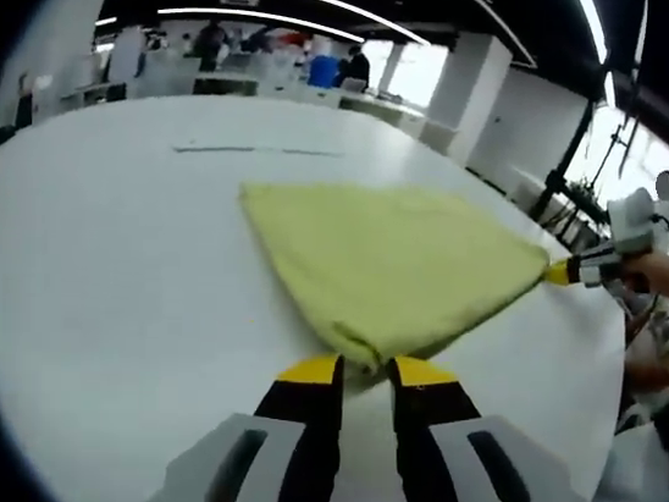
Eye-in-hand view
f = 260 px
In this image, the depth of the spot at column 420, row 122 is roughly 281.8 cm.
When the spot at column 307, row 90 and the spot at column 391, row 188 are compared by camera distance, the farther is the spot at column 307, row 90.
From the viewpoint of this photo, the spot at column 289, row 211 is 24.1 cm away.
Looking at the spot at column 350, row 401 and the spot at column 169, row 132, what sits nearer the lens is the spot at column 350, row 401.
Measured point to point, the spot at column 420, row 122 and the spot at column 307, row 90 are 155.8 cm apart.
